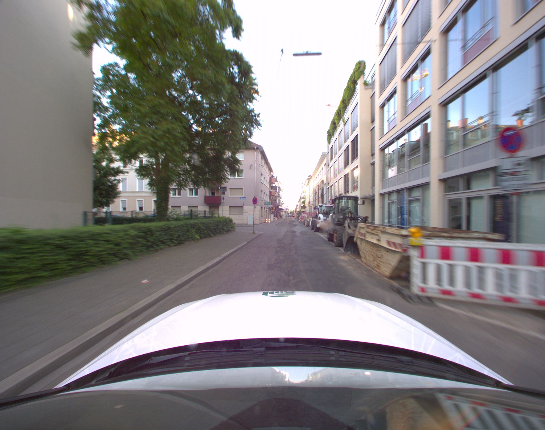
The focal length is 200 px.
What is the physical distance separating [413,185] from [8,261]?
49.0ft

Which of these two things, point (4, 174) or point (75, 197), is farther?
point (75, 197)

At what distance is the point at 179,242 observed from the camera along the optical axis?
9012mm

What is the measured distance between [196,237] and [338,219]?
782cm

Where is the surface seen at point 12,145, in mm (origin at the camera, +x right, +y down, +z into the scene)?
(-8976, -2302, 6947)

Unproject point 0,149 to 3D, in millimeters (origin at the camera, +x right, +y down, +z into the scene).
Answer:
(-8790, -2024, 6490)

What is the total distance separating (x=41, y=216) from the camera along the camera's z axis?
26.4ft

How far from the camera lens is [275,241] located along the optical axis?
1098 centimetres

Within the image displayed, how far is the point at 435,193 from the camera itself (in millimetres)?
9335

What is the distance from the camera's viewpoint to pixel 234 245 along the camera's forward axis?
9.45 m

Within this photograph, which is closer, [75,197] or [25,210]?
[25,210]

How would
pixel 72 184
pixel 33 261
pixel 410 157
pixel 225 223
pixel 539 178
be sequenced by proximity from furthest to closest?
pixel 225 223 → pixel 410 157 → pixel 72 184 → pixel 539 178 → pixel 33 261

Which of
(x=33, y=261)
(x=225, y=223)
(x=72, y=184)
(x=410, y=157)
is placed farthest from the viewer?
(x=225, y=223)

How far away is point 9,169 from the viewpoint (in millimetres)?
6769

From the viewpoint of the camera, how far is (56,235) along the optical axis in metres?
4.40

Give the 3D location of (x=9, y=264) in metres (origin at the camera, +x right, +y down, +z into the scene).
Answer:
(-4.84, 0.91, 3.69)

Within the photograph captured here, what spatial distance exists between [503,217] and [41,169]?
17.0 m

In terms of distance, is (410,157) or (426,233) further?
(410,157)

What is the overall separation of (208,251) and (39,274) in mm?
4265

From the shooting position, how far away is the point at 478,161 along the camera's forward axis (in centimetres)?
718

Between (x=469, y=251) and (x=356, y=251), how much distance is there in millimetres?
4551

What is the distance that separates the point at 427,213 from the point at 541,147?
5536 millimetres

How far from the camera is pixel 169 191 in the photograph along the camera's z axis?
42.6ft
